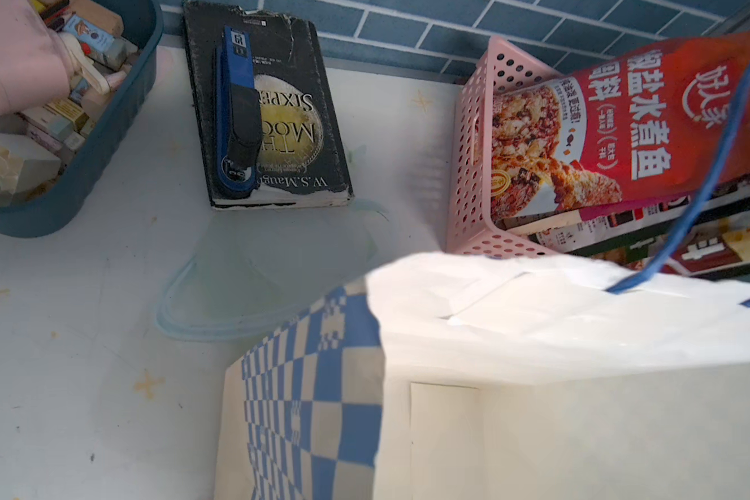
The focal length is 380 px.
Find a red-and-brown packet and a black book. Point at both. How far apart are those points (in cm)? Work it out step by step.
Red-and-brown packet: pixel (611, 134), depth ≈ 39.0 cm
Black book: pixel (302, 166), depth ≈ 39.5 cm
Gap in the image plane ≈ 32.1 cm
Depth gap = 39.5 - 39.0 = 0.5 cm
Straight-line distance = √(gap in the image plane² + depth gap²) = √(32.1² + 0.5²) = 32.1 cm
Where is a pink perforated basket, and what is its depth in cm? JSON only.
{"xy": [509, 70], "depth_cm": 48.1}
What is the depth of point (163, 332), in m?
0.33
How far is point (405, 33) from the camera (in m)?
0.48
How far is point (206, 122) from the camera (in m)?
0.37
